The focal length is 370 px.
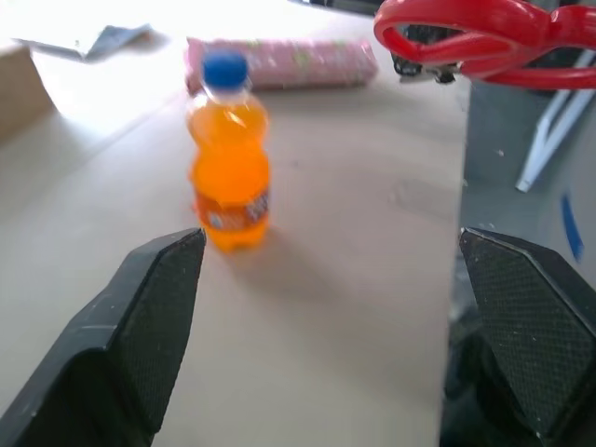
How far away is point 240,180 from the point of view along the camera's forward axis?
0.854 ft

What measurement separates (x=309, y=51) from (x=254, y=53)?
74 mm

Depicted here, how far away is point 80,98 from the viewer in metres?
0.478

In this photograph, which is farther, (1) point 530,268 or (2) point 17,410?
(1) point 530,268

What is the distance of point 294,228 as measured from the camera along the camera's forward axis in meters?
0.334

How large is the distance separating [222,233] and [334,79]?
0.328 meters

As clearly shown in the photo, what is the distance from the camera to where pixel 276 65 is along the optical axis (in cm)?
48.5

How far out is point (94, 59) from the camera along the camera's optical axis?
55.9 centimetres

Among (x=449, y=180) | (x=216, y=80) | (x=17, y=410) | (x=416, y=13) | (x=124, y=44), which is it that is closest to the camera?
(x=17, y=410)

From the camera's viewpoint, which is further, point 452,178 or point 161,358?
point 452,178

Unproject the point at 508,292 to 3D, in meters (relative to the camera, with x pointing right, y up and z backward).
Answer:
(0.045, -0.015, -0.079)

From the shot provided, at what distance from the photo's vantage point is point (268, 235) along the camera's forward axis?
326 millimetres

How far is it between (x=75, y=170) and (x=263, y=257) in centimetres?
22.4

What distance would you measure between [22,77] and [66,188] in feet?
0.504

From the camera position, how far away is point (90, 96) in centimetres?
48.2

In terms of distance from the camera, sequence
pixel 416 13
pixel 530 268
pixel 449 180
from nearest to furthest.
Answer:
pixel 530 268 → pixel 416 13 → pixel 449 180

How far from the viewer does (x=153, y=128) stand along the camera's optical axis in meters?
0.439

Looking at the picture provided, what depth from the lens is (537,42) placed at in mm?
124

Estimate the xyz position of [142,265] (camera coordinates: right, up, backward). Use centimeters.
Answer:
(-3.0, -0.8, -7.2)

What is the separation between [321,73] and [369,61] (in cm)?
7.0

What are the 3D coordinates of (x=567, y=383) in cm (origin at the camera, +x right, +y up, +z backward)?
(4.5, -2.7, -6.2)

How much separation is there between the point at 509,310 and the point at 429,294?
22.6cm

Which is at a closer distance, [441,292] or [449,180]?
[441,292]
